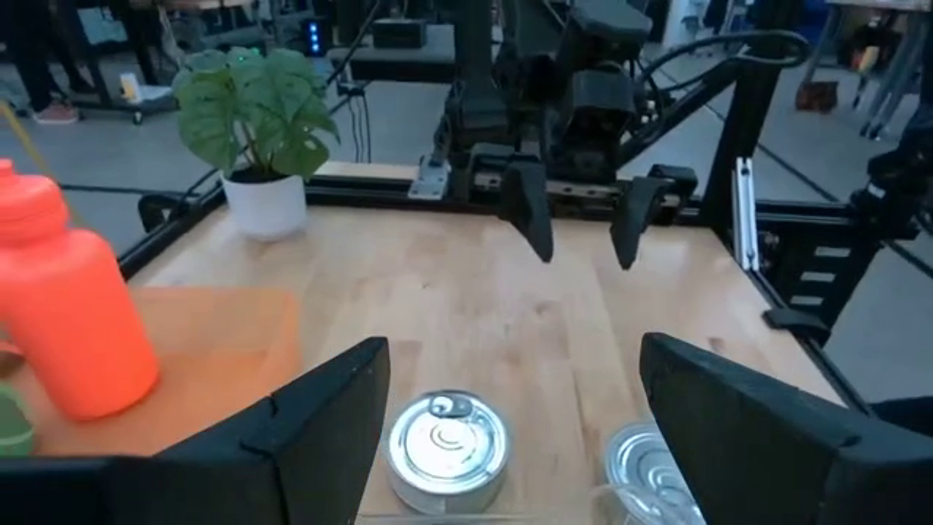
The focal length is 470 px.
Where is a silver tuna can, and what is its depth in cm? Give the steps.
Position in the image: (445, 449)
Edges: (385, 452), (509, 452)
Apparent span = 509 - 385 = 124 px
Physical span ~ 8.2 cm
Distance = focal length * physical span / apparent span = 470 * 8.2 / 124 = 31.1 cm
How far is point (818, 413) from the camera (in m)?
0.066
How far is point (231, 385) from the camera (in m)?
0.398
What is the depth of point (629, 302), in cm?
51.9
